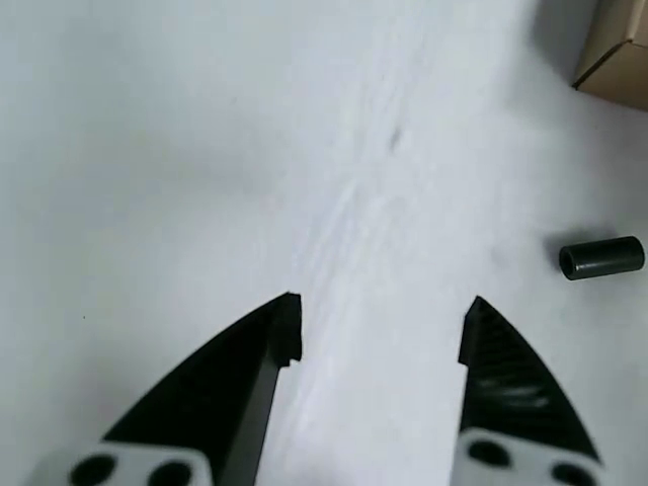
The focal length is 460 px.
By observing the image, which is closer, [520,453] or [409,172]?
[520,453]

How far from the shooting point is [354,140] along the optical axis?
25.7 cm

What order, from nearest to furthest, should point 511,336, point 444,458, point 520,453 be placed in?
1. point 520,453
2. point 511,336
3. point 444,458

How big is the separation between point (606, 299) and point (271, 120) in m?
0.20

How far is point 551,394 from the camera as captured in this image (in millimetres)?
91

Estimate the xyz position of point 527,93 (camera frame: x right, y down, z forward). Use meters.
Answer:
(0.112, -0.082, 0.254)

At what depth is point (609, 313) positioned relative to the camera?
238mm

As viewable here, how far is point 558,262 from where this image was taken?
243 mm

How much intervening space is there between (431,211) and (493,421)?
0.576ft

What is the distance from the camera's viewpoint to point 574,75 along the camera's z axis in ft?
0.83

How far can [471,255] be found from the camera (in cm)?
24.6

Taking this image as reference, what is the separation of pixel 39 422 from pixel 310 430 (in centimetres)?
15.1

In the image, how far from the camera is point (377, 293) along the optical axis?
247mm

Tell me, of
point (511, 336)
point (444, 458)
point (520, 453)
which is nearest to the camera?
point (520, 453)

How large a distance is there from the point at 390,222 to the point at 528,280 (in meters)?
0.08

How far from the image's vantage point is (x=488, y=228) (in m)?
0.25

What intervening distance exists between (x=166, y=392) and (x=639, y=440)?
24.7 centimetres

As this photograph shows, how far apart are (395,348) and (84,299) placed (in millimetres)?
176

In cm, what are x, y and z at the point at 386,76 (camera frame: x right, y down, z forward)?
(3.5, -9.3, 26.0)

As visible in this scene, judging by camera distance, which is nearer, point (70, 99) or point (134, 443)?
point (134, 443)

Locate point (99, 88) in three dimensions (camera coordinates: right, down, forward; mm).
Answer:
(-133, -91, 272)

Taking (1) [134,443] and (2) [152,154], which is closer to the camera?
(1) [134,443]

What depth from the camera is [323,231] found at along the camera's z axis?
25.3 centimetres
